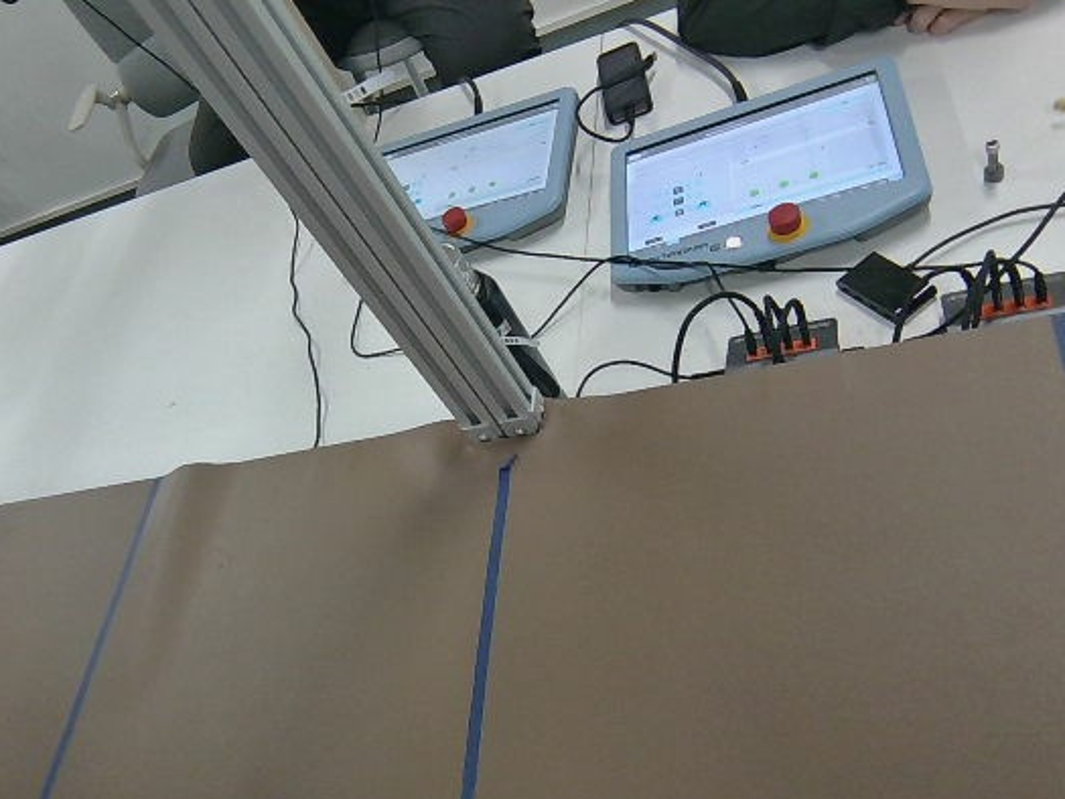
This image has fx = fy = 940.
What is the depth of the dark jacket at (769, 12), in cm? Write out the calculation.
Real span ≈ 24.2 cm
Opposite edges: (678, 12), (899, 12)
Span in the image = 899 - 678 = 221 px
Distance from the camera = focal length × real span / span in the image = 940 × 24.2 / 221 = 102.9 cm
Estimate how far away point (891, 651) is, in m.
0.553
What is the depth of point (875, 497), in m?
0.610
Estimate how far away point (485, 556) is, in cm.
72.1
